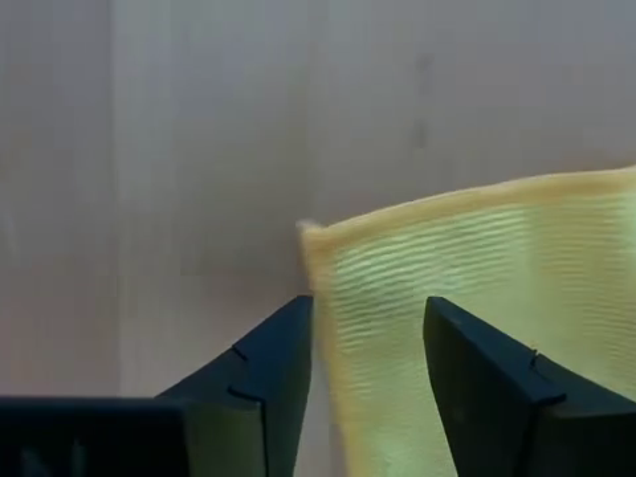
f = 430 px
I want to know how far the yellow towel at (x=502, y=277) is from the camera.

About 11.8 centimetres.

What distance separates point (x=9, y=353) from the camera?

About 10.9 centimetres.

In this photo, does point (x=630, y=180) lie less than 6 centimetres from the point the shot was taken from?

No.

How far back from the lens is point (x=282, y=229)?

About 11.0 centimetres.

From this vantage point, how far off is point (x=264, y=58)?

About 10.3 centimetres.

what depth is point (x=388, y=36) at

About 10.5 centimetres.

